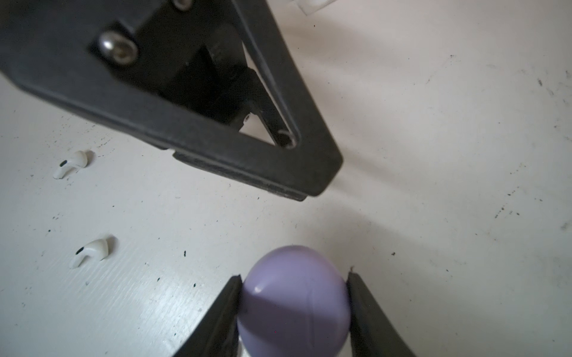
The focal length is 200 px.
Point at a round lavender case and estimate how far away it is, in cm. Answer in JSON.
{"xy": [295, 314], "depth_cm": 8.0}
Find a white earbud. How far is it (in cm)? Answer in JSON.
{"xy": [96, 249], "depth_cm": 16.3}
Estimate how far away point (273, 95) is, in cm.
6.6
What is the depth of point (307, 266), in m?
0.086
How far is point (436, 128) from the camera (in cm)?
21.0
